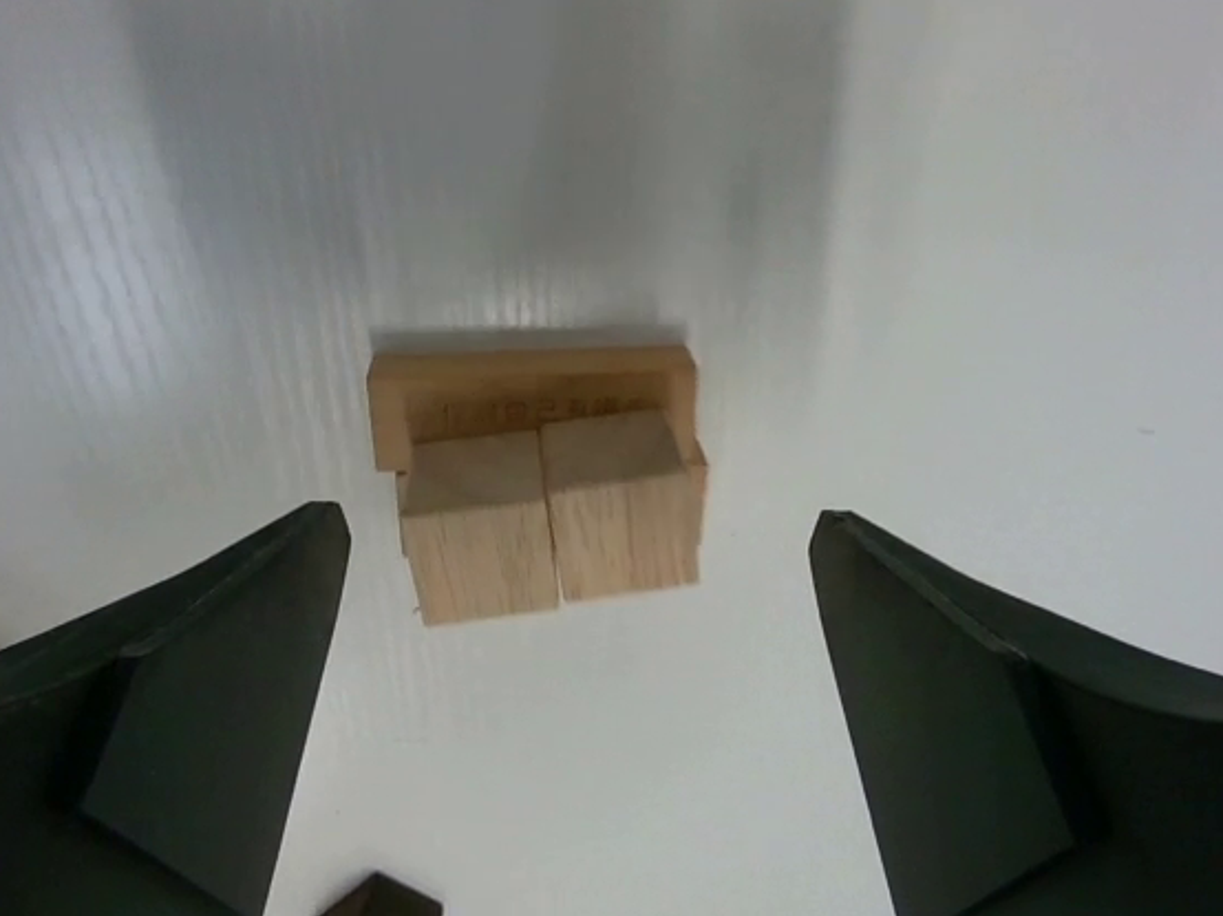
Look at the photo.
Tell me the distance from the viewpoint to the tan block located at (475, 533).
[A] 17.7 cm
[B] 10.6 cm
A
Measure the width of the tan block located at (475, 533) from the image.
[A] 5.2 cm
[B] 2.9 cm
B
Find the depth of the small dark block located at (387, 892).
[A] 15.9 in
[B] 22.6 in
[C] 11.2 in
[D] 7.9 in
C
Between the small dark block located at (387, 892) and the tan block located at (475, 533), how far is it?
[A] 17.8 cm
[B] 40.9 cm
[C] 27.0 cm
A
